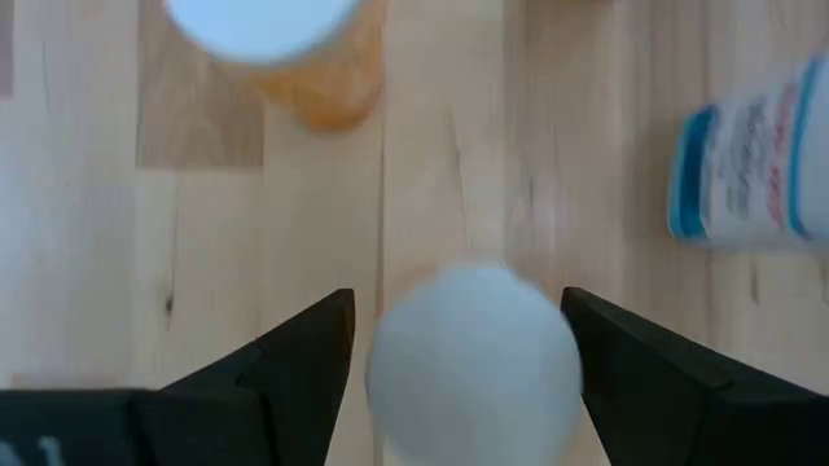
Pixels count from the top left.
Say someone nudges the white cap near (251, 31) straight toward the middle of the picture. Would it slide right or left?
right
Seen from the camera, to align the gripper with the white cap near (251, 31), should I move the gripper left or right?
left
